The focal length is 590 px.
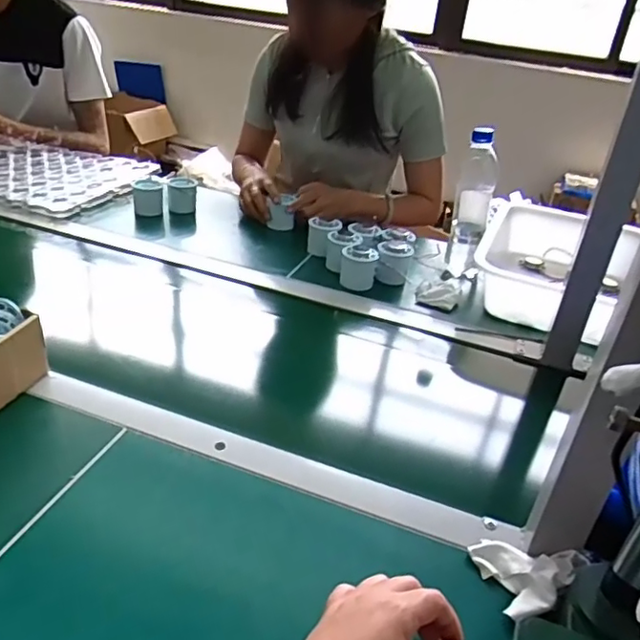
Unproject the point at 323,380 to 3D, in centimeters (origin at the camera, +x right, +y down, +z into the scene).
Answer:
(0.8, 13.9, 135.0)

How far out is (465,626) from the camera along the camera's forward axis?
0.448 meters

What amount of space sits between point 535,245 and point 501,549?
2.313 feet

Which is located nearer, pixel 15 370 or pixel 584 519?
pixel 584 519

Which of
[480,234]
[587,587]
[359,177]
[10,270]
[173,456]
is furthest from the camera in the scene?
[10,270]

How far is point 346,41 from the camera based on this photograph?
1.045 m

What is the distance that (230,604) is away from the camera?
0.458m

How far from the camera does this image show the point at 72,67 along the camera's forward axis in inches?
59.76

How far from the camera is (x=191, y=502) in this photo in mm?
529

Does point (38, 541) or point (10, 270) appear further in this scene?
point (10, 270)

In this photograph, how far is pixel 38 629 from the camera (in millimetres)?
419

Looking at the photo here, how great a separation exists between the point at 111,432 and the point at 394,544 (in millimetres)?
293

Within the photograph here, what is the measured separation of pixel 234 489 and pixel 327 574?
114mm

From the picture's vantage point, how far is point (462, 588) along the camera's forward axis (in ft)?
1.571

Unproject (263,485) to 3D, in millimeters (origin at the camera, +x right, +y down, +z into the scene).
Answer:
(-53, 153, 546)

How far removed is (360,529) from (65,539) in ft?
0.807

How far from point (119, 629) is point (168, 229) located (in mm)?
804

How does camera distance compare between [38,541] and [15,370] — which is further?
[15,370]

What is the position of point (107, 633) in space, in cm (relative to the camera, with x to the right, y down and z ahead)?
(-15.4, 22.7, 42.7)

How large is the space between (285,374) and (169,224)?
450 mm

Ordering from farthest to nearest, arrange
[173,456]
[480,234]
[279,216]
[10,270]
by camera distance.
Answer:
[10,270] > [279,216] > [480,234] > [173,456]

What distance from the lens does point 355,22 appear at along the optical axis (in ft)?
3.338

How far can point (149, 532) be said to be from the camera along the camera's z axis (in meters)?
0.504
